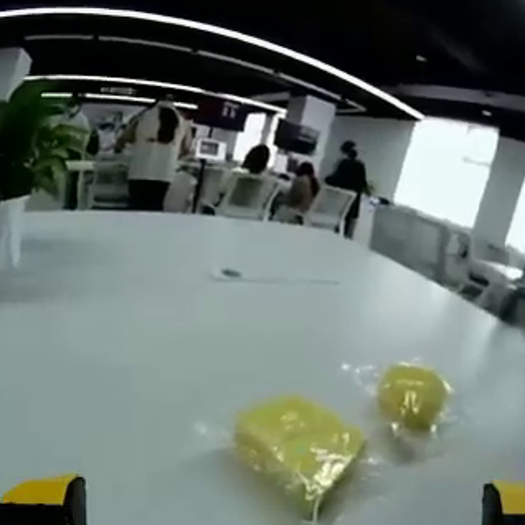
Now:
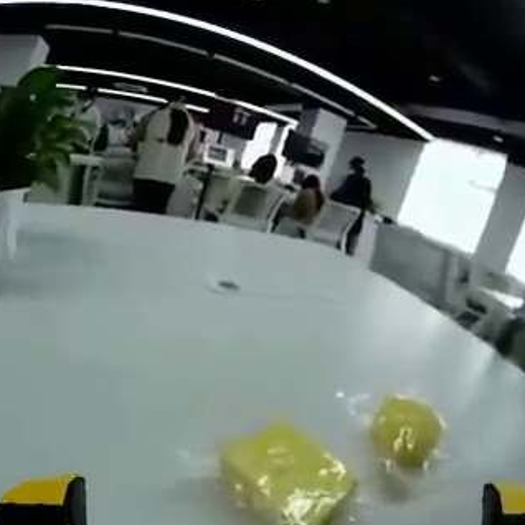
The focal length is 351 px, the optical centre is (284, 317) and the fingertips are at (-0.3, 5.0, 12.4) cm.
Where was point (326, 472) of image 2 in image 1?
[335, 438]
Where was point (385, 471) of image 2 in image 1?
[393, 434]
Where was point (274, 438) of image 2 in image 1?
[285, 406]
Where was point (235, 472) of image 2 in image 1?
[249, 440]
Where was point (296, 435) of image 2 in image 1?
[305, 402]
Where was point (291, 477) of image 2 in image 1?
[303, 442]
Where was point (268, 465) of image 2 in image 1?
[280, 432]
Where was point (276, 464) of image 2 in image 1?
[288, 430]
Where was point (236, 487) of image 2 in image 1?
[251, 453]
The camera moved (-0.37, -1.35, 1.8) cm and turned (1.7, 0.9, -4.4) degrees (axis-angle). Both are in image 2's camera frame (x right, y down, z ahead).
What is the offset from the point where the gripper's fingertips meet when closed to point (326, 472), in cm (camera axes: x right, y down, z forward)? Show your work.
Match in image 1: (335, 438)
Lens distortion: too large to triangulate
Estimated depth: about 24.3 cm
Right of the camera: about 3.1 cm
Down from the camera: about 11.6 cm
From the fingertips = (right, down, depth) - fingertips = (3.1, 11.6, 24.3) - (-0.3, 5.0, 12.4) = (3.4, 6.6, 11.9) cm
Between the fingers? no
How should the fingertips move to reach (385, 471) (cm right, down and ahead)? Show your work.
Match in image 1: (393, 434)
Lens distortion: too large to triangulate
Estimated depth: about 31.9 cm
Right of the camera: about 10.1 cm
Down from the camera: about 15.5 cm
From the fingertips = (right, down, depth) - fingertips = (10.1, 15.5, 31.9) - (-0.3, 5.0, 12.4) = (10.4, 10.5, 19.5) cm
Between the fingers? no
